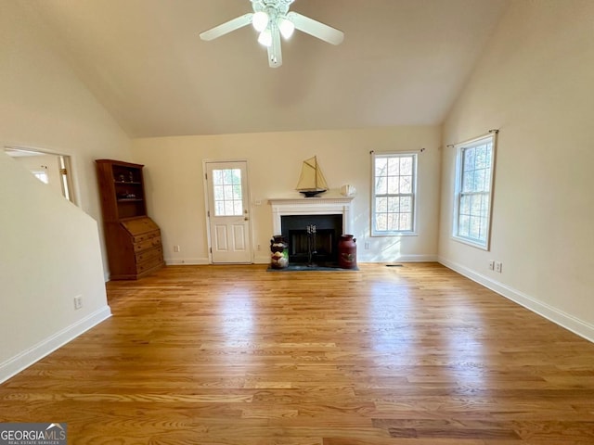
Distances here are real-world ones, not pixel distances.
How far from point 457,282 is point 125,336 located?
4137 millimetres

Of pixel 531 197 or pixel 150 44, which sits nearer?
pixel 531 197

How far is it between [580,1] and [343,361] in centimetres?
363

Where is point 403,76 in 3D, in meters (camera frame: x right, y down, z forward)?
(1.54, -2.12, 3.57)

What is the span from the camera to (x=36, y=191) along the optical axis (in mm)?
2131

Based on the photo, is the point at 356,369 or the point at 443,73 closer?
the point at 356,369

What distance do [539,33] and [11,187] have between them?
501 cm

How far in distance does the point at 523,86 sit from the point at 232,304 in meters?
4.14

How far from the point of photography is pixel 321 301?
3.04 meters

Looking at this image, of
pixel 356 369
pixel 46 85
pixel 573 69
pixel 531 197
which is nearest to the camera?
pixel 356 369

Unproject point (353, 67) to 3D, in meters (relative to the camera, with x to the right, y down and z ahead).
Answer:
(0.79, -2.19, 3.46)

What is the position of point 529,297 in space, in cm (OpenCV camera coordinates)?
(256, 82, 271)

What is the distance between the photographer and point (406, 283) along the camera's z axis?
3.55m

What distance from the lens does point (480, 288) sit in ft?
10.8

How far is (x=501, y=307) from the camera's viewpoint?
277cm

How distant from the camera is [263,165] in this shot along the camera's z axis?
15.1 feet

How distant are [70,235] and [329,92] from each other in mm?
3753

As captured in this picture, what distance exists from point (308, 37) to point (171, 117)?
2609 mm

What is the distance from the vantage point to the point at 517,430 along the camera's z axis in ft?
4.40

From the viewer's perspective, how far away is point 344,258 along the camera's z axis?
4309mm

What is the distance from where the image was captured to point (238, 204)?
15.5 ft

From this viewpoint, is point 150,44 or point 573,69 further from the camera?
point 150,44

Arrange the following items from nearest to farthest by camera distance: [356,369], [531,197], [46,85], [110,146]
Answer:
[356,369]
[531,197]
[46,85]
[110,146]
